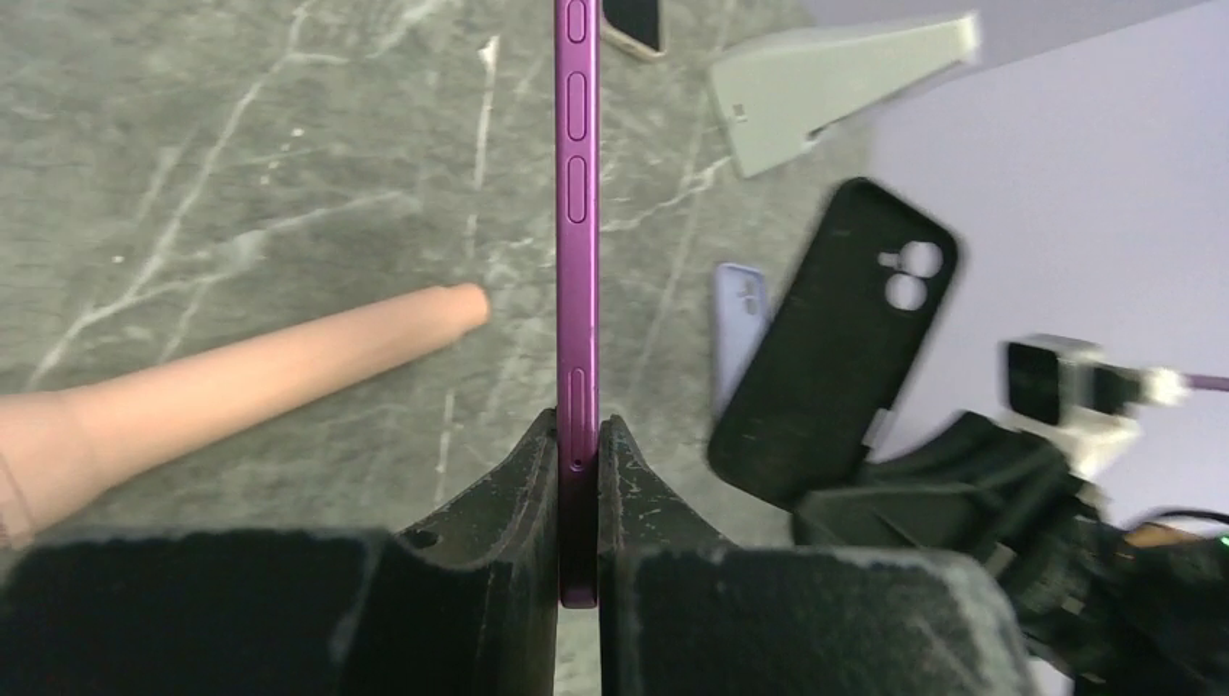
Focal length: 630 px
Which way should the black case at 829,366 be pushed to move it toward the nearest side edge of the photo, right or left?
right
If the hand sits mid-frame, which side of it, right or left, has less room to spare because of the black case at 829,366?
right
